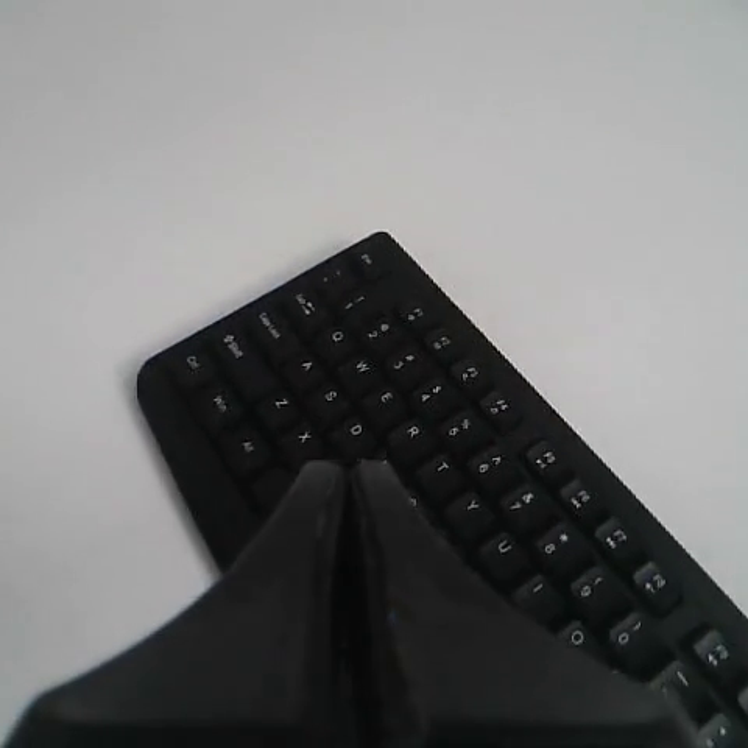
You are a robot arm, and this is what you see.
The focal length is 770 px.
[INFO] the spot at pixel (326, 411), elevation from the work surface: 1.9 cm
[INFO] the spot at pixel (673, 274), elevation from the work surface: 0.0 cm
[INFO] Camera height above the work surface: 30.3 cm
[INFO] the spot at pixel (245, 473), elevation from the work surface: 1.7 cm
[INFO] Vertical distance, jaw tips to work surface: 18.4 cm
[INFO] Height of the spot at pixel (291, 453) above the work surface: 1.9 cm
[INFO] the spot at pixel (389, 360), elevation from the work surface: 2.1 cm
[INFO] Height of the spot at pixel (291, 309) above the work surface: 2.0 cm
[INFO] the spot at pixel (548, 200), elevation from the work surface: 0.0 cm
